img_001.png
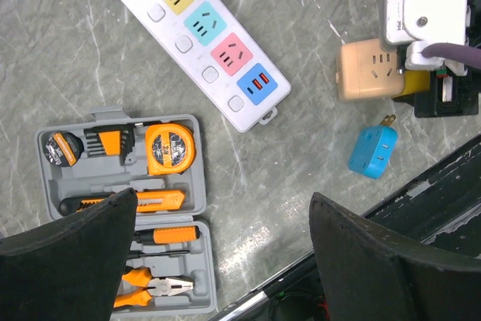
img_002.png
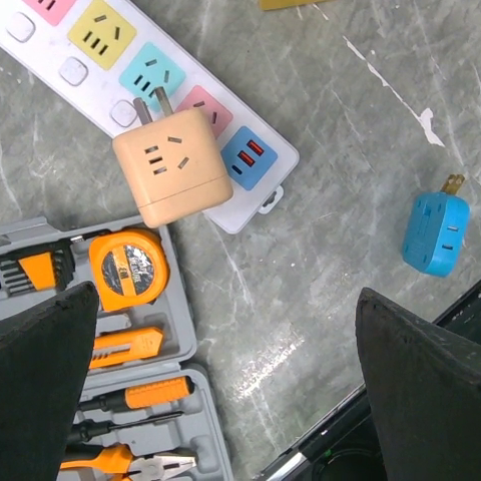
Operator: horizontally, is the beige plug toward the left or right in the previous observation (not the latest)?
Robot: right
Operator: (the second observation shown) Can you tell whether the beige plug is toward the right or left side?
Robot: left
